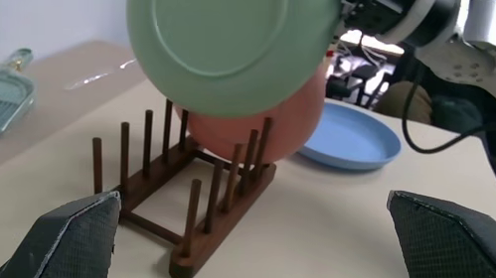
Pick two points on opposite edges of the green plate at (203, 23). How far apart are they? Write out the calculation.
Real size ≈ 17.6 cm
Edge pixels: (128, 23), (336, 23)
Apparent size = 336 - 128 = 208 px
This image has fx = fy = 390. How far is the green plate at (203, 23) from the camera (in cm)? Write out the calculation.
Distance = focal length · real size / apparent size = 390 · 17.6 / 208 = 33.0 cm
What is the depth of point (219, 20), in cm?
31.4
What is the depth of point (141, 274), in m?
0.33
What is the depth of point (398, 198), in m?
0.10
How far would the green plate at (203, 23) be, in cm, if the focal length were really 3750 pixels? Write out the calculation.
Distance = focal length · real size / apparent size = 3750 · 17.6 / 208 = 317.3 cm
